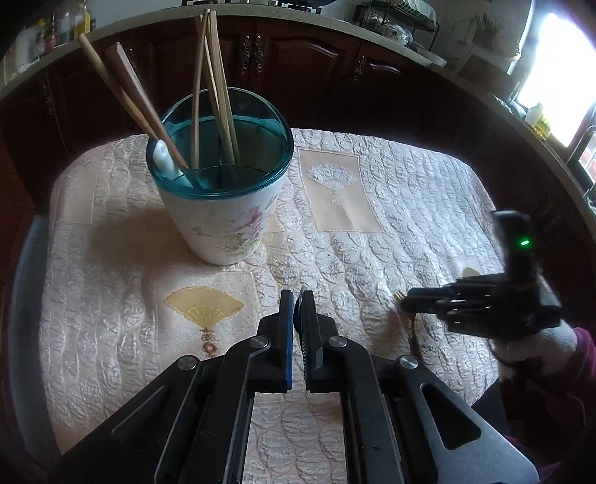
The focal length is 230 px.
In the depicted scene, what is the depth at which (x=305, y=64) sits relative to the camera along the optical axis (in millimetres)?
647

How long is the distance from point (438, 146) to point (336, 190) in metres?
0.848

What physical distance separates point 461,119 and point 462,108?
0.167ft

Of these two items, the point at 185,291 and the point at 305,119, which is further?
the point at 305,119

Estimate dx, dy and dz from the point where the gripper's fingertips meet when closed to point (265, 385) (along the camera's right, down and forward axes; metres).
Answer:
(-0.010, 0.014, -0.062)

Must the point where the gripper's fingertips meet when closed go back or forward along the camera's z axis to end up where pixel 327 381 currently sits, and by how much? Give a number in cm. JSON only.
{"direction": "back", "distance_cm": 6.3}

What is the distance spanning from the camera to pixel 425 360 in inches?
8.08

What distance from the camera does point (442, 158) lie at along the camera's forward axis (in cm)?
41.4

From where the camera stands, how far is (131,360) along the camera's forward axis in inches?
5.83

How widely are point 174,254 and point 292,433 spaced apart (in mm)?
210

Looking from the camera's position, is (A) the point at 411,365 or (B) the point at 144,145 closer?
(A) the point at 411,365

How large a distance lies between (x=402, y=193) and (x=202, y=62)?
1.154ft

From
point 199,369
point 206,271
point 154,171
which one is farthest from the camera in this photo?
point 206,271

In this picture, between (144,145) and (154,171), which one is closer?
(154,171)

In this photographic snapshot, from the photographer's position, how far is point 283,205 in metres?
0.292

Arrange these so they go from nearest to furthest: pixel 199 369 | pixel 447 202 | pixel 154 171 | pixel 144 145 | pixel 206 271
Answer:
pixel 199 369 < pixel 154 171 < pixel 206 271 < pixel 144 145 < pixel 447 202

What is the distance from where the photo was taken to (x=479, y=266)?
12.35 inches

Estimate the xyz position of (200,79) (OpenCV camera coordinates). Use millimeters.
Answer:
(-83, -144, 151)

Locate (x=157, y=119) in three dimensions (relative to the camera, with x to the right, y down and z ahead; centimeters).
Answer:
(-9.0, -8.1, 11.4)

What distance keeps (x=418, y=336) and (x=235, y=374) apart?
9.34 inches

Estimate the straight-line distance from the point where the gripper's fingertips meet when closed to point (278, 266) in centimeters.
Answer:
11.5

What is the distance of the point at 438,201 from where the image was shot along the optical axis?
0.381 meters

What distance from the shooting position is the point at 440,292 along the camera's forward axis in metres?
0.219

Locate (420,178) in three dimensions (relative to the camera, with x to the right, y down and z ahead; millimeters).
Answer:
(240, -125, 378)

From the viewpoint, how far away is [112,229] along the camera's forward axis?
0.206m

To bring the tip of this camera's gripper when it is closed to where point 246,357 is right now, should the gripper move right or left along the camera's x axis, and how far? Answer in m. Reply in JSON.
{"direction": "left", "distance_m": 0.017}

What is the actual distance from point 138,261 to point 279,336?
201mm
